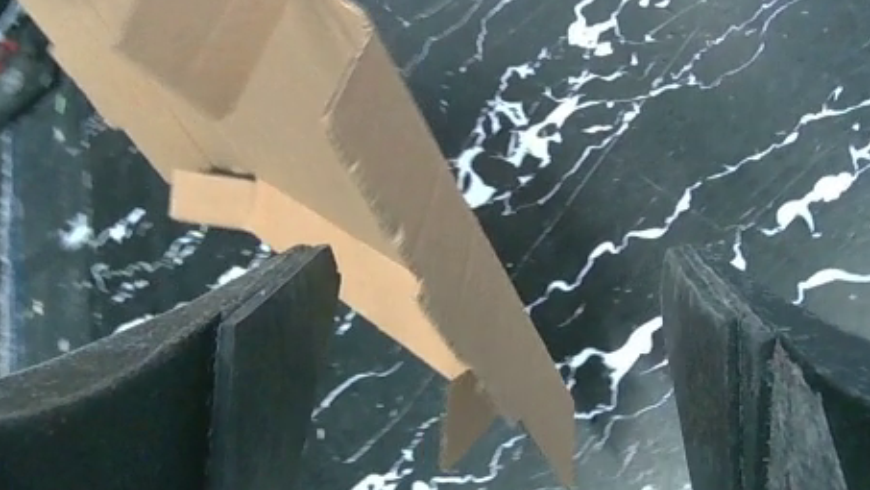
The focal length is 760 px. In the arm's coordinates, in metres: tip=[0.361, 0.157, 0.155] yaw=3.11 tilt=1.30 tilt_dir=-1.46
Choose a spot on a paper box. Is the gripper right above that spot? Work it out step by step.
Paper box: at (217, 25)
Where the gripper would land: (682, 357)
Offset right in the picture ≈ -0.040 m
Offset up in the picture ≈ 0.043 m
Picture right, in the arm's axes = (cos(yaw), sin(yaw)) = (cos(3.11), sin(3.11)) = (-1.000, 0.032)
Picture up, in the arm's axes = (-sin(yaw), cos(yaw)) = (-0.032, -1.000)
Move = offset right * picture right + offset up * picture up = -0.040 * (-1.000, 0.032) + 0.043 * (-0.032, -1.000) = (0.039, -0.044) m
Goal = tip + move = (0.361, 0.157) + (0.039, -0.044) = (0.400, 0.113) m
Length of the move = sqrt(0.039^2 + (-0.044)^2) = 0.059 m
Lined up (within 0.02 m)? 0.059 >= 0.02, so no
